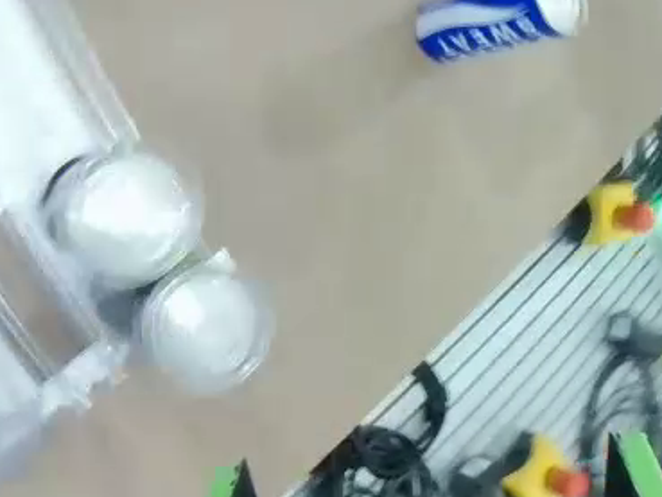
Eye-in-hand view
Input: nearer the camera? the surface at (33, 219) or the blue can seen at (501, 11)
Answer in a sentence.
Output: The surface at (33, 219) is the nearer one.
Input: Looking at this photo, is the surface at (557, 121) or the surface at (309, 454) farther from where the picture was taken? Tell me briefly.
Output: Looks like the surface at (557, 121).
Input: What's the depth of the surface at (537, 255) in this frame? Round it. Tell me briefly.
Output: Somewhere near 78 cm.
